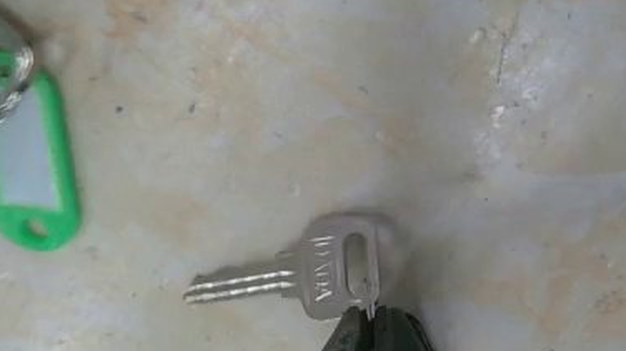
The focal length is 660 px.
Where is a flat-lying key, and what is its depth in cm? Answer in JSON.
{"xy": [337, 262], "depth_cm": 16.2}
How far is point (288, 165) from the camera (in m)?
0.153
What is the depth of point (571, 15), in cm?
13.8
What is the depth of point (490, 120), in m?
0.149
